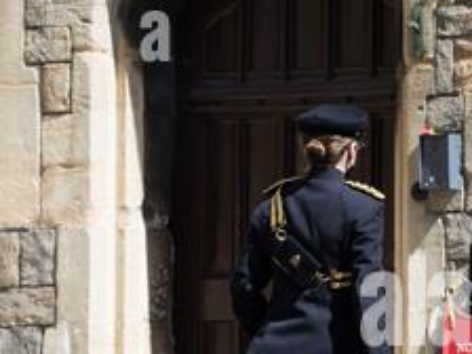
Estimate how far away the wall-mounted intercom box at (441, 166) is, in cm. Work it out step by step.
Opposite edges: (440, 132), (440, 191)
True size ≈ 25.6 cm
Size in pixels = 191 - 132 = 59 px
Focal length ≈ 5520 px
Depth = focal length · true size / size in pixels = 5520 · 25.6 / 59 = 2395.1 cm
